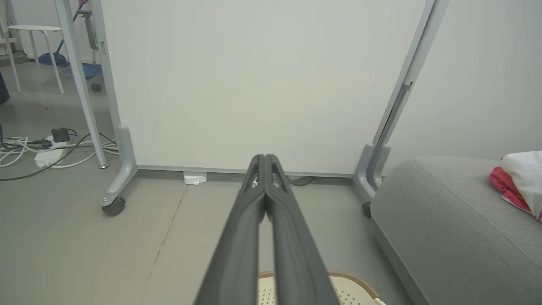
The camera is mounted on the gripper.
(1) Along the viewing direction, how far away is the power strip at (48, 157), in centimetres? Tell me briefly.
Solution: The power strip at (48, 157) appears at a camera distance of 83.1 cm.
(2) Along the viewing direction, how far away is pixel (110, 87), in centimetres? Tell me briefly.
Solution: Pixel (110, 87) appears at a camera distance of 64.1 cm.
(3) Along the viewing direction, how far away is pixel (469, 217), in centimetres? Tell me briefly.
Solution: Pixel (469, 217) appears at a camera distance of 39.4 cm.
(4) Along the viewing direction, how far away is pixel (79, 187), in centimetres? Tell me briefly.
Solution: Pixel (79, 187) appears at a camera distance of 74.0 cm.
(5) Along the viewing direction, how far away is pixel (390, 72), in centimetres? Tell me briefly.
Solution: Pixel (390, 72) appears at a camera distance of 72.2 cm.
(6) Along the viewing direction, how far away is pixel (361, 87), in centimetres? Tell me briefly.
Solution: Pixel (361, 87) appears at a camera distance of 73.6 cm.
